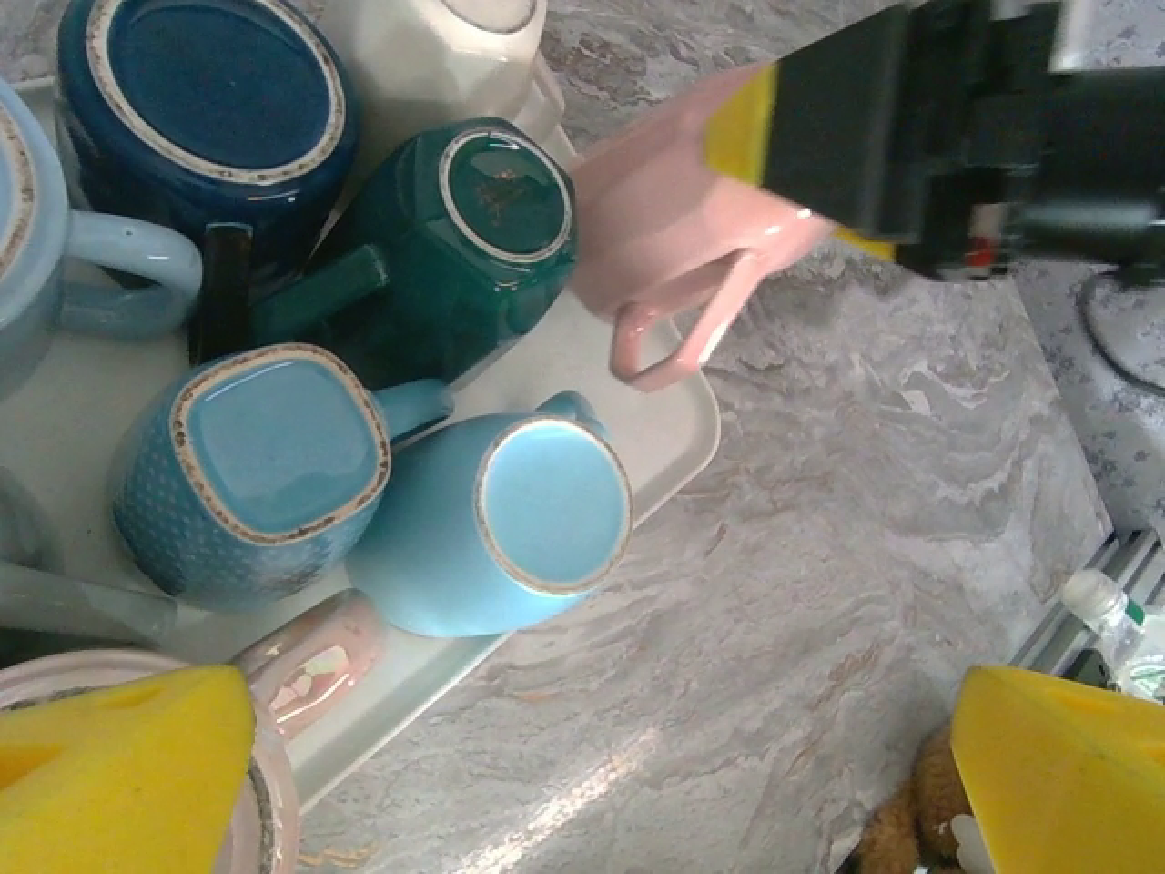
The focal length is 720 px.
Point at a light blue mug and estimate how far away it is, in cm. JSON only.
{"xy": [499, 527], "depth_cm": 21.2}
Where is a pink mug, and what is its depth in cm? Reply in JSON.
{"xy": [678, 235], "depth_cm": 25.8}
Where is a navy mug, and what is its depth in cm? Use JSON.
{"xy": [208, 110], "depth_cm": 21.0}
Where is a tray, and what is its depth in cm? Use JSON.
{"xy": [62, 426], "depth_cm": 24.3}
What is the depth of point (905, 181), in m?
0.19
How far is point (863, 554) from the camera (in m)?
0.46
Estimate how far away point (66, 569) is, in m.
0.24
